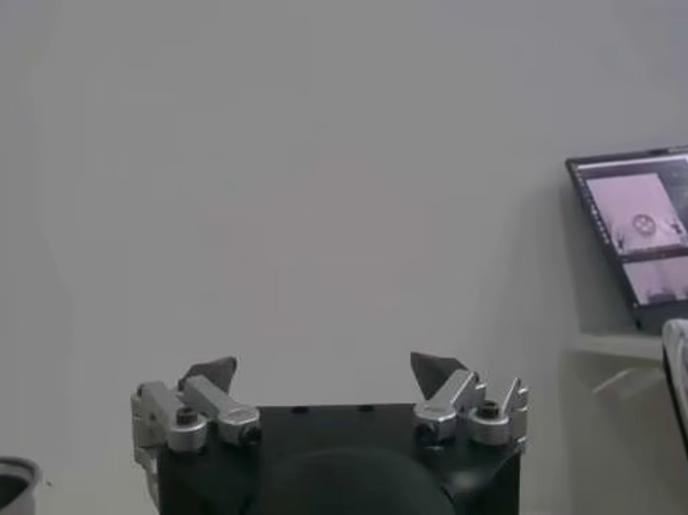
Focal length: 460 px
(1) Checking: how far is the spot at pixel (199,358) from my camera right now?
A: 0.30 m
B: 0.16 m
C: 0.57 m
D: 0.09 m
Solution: C: 0.57 m
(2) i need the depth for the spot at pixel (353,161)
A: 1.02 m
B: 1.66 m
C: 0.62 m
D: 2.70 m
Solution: C: 0.62 m
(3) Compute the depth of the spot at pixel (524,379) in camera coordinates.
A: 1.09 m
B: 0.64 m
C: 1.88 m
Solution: B: 0.64 m
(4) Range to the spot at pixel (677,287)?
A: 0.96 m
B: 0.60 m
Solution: B: 0.60 m
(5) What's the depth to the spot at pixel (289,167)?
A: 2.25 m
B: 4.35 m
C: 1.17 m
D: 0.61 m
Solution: D: 0.61 m
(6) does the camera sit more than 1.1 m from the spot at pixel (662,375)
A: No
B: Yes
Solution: A: No
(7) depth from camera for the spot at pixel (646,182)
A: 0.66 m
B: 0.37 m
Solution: A: 0.66 m
